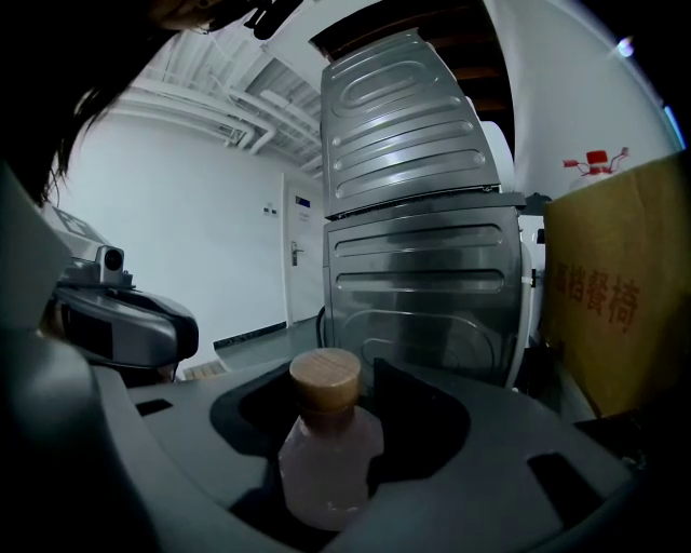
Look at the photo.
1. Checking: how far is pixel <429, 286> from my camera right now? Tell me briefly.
33.5cm, roughly.
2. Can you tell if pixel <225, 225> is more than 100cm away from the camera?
yes
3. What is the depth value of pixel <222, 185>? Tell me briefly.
About 133.1cm.
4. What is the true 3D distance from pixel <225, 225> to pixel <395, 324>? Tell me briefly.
About 179.5cm.
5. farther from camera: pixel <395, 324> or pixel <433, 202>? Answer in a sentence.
Pixel <395, 324> is further.
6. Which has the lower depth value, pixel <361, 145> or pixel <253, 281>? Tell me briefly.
Pixel <361, 145>, I think.
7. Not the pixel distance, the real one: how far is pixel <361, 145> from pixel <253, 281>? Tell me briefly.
About 169.1cm, straight-line.
